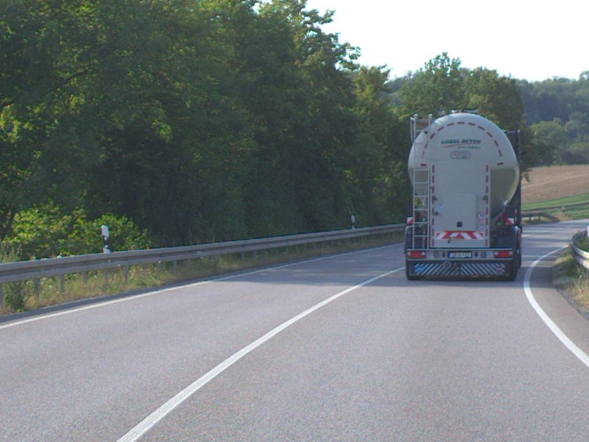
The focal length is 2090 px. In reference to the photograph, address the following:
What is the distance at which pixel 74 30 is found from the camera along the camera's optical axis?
54.2 m

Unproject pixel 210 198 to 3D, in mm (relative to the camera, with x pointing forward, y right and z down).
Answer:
(66396, -2655, -707)

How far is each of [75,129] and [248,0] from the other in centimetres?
2180

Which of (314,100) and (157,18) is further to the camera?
(314,100)

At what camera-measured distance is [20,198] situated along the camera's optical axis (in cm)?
5662

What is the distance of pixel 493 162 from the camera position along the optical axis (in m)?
46.4

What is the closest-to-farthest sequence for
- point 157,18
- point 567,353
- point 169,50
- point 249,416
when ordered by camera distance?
1. point 249,416
2. point 567,353
3. point 157,18
4. point 169,50

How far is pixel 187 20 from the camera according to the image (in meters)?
63.2

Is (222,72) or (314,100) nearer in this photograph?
(222,72)

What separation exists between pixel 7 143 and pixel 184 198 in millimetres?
10389

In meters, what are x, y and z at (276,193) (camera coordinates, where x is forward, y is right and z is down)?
(77.82, -0.68, -1.03)

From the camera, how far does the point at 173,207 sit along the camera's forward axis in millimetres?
63921

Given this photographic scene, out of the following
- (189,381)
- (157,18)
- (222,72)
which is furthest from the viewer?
(222,72)

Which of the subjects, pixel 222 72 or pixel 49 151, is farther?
pixel 222 72

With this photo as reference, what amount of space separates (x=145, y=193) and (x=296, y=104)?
11787 mm

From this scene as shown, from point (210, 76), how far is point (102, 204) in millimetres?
7281

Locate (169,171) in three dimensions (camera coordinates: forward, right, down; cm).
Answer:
(6487, -384, -150)

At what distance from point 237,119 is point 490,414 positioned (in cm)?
5221

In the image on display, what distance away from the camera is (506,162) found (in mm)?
46090

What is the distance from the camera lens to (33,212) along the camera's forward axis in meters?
58.8

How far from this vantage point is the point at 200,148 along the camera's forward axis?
66.3m

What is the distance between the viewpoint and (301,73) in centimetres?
7336

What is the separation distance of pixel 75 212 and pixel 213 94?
561cm
